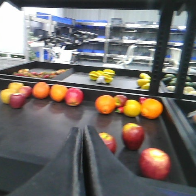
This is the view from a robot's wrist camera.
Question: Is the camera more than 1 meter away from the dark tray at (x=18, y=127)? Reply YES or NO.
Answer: NO

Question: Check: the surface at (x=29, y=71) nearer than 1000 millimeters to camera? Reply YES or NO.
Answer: NO

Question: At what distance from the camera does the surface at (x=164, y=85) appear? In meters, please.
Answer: Around 1.301 meters

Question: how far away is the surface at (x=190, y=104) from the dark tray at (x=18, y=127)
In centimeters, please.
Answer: Around 83.0 centimeters

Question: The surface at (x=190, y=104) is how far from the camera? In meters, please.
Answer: Around 1.065 meters

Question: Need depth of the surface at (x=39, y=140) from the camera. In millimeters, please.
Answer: Around 689 millimeters

